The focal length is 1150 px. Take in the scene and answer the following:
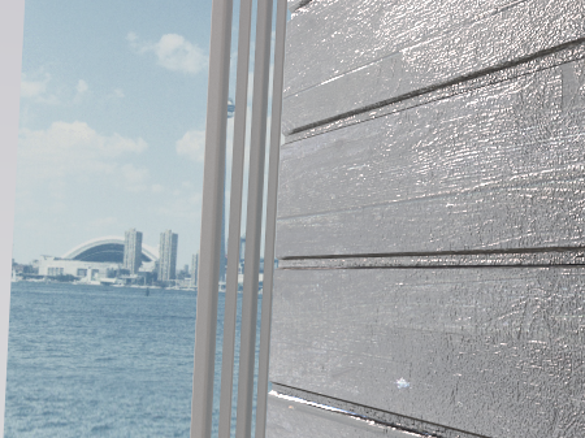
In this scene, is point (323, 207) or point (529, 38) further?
point (323, 207)

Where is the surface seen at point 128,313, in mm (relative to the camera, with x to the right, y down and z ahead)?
(-4433, 2574, 31381)

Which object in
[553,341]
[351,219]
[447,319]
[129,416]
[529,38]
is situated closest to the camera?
[553,341]

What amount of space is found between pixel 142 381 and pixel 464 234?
102ft

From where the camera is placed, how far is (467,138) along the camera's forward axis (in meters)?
0.82

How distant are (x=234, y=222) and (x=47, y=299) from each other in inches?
1217

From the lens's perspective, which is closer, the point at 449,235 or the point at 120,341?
the point at 449,235

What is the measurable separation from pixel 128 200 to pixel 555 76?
31217 millimetres

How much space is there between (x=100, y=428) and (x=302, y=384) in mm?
31113

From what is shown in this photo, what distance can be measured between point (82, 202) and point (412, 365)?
1239 inches

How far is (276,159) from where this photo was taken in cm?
167

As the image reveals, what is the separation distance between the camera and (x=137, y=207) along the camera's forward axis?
3155 centimetres

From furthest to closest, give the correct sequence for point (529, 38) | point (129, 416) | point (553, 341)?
point (129, 416)
point (529, 38)
point (553, 341)

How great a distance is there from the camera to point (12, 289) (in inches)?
1258

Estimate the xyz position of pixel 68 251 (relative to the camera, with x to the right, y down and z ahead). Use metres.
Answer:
(-6.07, 0.90, 31.76)

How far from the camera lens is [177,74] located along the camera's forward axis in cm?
3162

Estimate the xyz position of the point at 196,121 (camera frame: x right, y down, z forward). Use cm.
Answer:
(-255, -259, 3145)

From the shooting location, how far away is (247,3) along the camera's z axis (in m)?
1.66

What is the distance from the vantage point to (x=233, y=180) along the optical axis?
165cm

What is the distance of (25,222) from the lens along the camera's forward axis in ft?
105

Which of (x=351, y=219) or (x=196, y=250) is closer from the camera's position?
(x=351, y=219)

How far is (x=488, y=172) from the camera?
79cm

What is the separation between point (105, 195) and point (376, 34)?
31.2 metres
